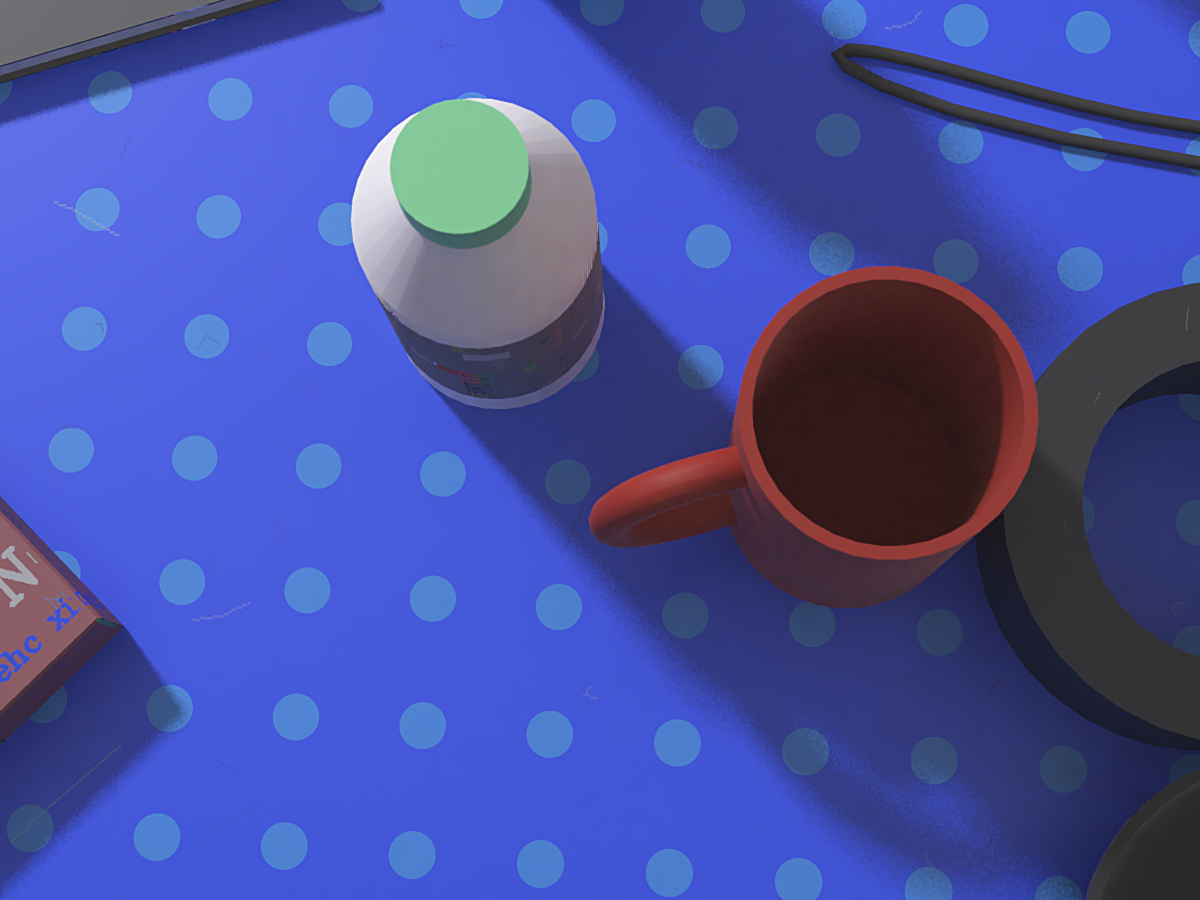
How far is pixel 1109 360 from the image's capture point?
0.552 metres

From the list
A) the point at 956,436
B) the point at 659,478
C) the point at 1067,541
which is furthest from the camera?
the point at 956,436

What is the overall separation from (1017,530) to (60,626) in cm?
24.3

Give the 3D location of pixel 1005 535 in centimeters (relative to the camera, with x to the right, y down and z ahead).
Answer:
(10.0, 2.1, 54.6)

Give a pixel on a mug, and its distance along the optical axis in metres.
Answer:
(853, 441), 0.595 metres

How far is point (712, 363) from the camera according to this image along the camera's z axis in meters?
0.603

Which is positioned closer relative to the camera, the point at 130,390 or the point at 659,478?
the point at 659,478

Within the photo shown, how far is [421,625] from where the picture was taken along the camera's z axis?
0.593 m

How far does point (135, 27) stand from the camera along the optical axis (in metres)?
0.616

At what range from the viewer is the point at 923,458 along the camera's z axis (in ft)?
1.947

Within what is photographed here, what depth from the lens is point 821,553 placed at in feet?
1.630

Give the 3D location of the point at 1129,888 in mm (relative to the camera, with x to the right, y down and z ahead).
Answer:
(135, 112, 565)

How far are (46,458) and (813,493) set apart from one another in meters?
0.208

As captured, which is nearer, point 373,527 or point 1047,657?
point 1047,657

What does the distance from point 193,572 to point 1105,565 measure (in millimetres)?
244

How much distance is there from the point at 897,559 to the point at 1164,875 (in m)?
0.148

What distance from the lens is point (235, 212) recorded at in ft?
2.012

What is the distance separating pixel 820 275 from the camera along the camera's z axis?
0.607m
